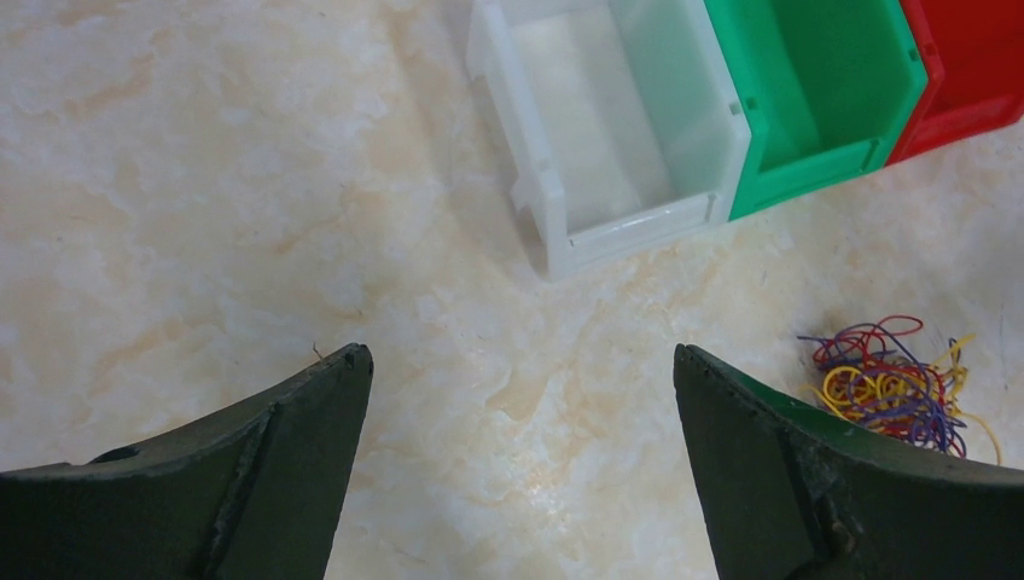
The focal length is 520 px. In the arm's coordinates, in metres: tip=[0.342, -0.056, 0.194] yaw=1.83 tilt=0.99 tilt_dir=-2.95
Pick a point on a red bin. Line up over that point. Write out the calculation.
Red bin: pixel (969, 33)
Where the gripper would land: (489, 354)
Gap right in the image ≈ 0.337 m
Gap up in the image ≈ 0.228 m
Image right, in the arm's axes = (cos(yaw), sin(yaw)) = (cos(1.83), sin(1.83)) = (-0.256, 0.967)
Image up, in the arm's axes = (-sin(yaw), cos(yaw)) = (-0.967, -0.256)
Move = gap right * image right + gap up * image up = 0.337 * (-0.256, 0.967) + 0.228 * (-0.967, -0.256) = (-0.307, 0.268) m
Goal = tip + move = (0.342, -0.056) + (-0.307, 0.268) = (0.035, 0.212) m
Distance to move = sqrt((-0.307)^2 + 0.268^2) = 0.408 m
Lined up before the move (within 0.02 m)? 0.408 >= 0.02, so no
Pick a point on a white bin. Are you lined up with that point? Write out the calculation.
White bin: pixel (606, 73)
Where the gripper would land: (489, 354)
Gap right in the image ≈ 0.077 m
Gap up in the image ≈ 0.189 m
Image right, in the arm's axes = (cos(yaw), sin(yaw)) = (cos(1.83), sin(1.83)) = (-0.256, 0.967)
Image up, in the arm's axes = (-sin(yaw), cos(yaw)) = (-0.967, -0.256)
Move = gap right * image right + gap up * image up = 0.077 * (-0.256, 0.967) + 0.189 * (-0.967, -0.256) = (-0.202, 0.026) m
Goal = tip + move = (0.342, -0.056) + (-0.202, 0.026) = (0.140, -0.030) m
Distance to move = sqrt((-0.202)^2 + 0.026^2) = 0.204 m
Lined up (within 0.02 m)? 0.204 >= 0.02, so no
